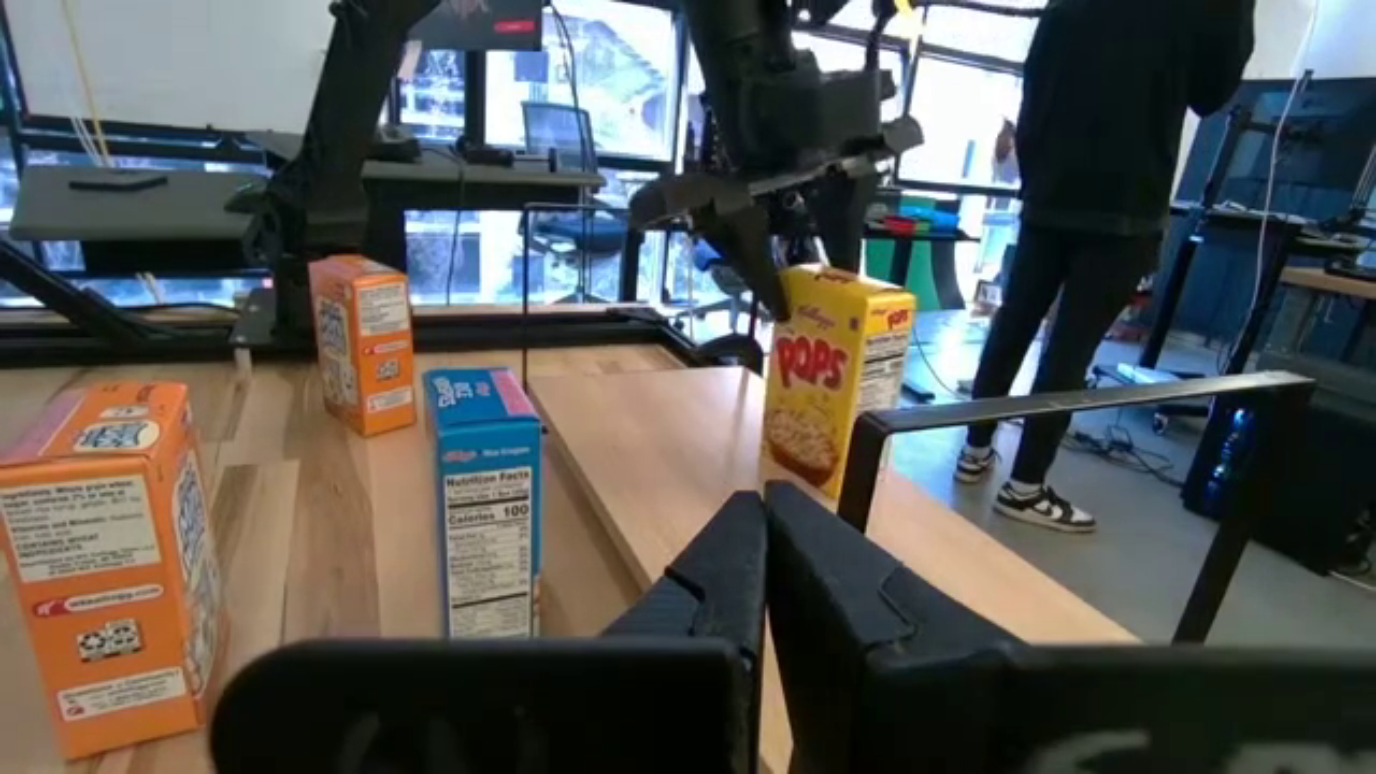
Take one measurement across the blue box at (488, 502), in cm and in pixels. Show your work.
True span ~ 4.2 cm
Edge pixels: (439, 506), (540, 499)
Span in the image = sqrt((540 - 439)**2 + (506 - 499)**2) = 101 px
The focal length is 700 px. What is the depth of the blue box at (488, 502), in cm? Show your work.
Distance from the camera = focal length * true span / span in the image = 700 * 4.2 / 101 = 29.1 cm
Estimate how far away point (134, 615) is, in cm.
25.0
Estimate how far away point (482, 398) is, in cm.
30.9
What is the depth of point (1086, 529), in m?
2.219
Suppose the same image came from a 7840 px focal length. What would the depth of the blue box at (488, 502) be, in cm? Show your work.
Distance from the camera = focal length * true span / span in the image = 7840 * 4.2 / 101 = 326.0 cm
